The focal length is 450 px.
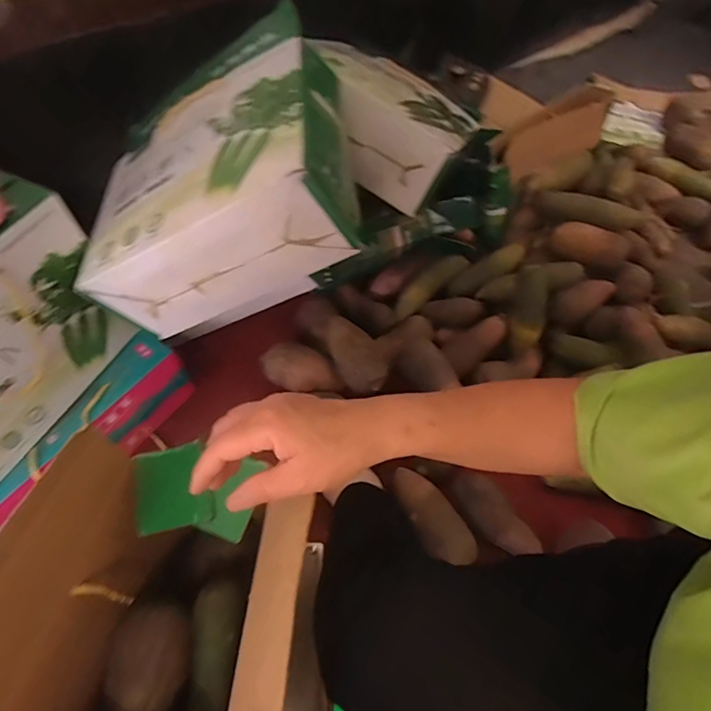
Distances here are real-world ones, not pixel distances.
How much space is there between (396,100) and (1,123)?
672mm

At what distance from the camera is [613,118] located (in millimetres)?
1199

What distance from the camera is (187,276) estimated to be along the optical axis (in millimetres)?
547

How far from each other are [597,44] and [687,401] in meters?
1.95

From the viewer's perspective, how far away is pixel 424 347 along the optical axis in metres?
0.81

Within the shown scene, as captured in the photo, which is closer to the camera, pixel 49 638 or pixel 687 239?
pixel 49 638

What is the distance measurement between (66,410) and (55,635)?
0.40 m

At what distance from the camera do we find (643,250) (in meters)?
1.07

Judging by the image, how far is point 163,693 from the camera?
1.349 ft

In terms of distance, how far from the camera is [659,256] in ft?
3.57

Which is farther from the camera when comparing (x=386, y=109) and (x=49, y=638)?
(x=386, y=109)

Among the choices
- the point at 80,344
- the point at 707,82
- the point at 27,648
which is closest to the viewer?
the point at 27,648

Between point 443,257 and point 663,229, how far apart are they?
58.8 cm

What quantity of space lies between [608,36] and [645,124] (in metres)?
0.81

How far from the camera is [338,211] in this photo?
51.0cm

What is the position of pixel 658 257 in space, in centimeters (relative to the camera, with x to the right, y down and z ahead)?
(73.5, -23.8, 108.7)

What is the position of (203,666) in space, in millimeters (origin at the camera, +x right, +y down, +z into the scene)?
(-151, 308, 443)

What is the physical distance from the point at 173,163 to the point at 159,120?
16.1cm

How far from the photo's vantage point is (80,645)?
0.38 metres

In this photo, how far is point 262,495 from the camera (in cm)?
30.7

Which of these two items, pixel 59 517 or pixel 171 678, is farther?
pixel 171 678

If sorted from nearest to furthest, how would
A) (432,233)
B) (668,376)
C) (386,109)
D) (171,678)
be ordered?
(668,376), (171,678), (386,109), (432,233)

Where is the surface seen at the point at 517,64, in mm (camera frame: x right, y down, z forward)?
(579, -1041, 1605)
